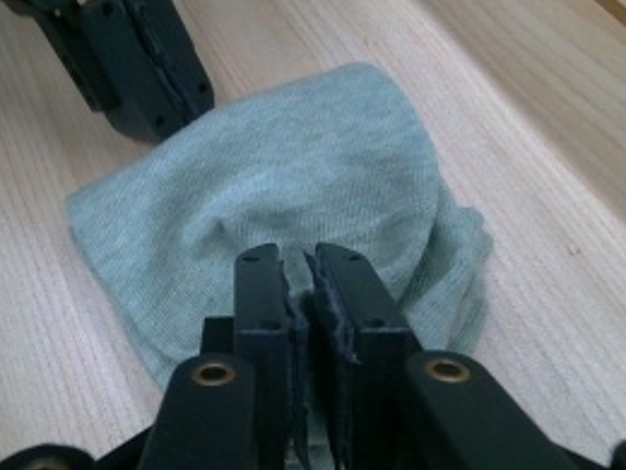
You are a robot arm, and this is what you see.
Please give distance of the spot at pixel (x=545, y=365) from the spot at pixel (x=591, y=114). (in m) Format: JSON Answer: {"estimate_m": 0.071}
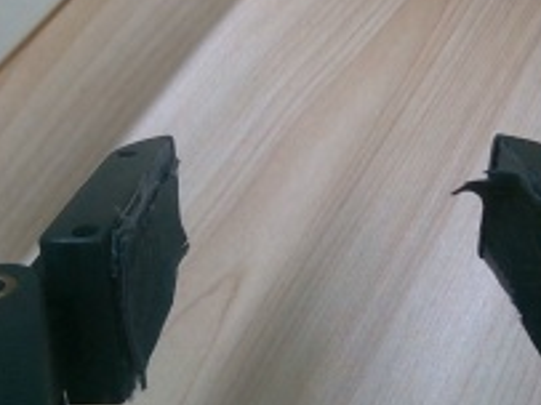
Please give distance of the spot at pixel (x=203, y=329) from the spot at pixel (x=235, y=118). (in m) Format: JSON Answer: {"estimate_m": 0.063}
